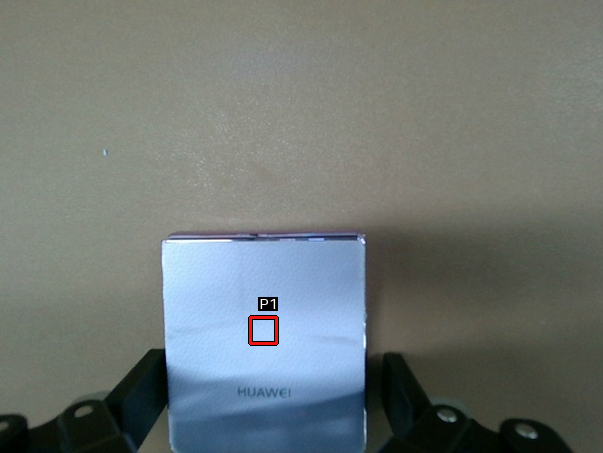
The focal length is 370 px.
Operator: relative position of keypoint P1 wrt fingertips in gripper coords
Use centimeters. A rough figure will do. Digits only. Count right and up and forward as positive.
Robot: [0, 3, -3]
